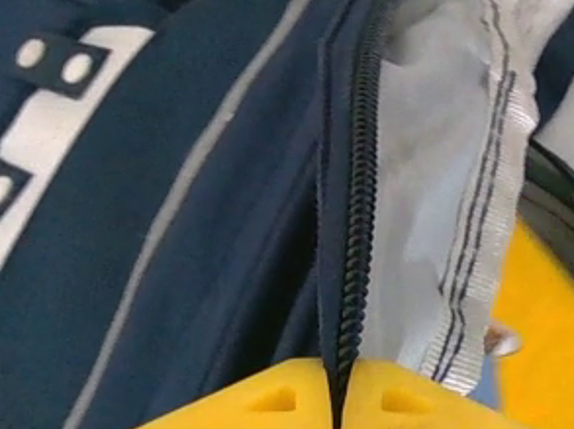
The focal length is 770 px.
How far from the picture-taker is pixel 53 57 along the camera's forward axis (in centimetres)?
36.0

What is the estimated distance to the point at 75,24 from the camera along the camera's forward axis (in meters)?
0.371

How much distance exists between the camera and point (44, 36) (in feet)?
1.206

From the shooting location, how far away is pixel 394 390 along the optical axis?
3.26 inches

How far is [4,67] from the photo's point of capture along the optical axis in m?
0.369

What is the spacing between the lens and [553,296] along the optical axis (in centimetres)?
21.4

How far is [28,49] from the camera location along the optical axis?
0.367m

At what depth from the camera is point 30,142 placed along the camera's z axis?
348 mm

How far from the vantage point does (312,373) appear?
8.7 cm
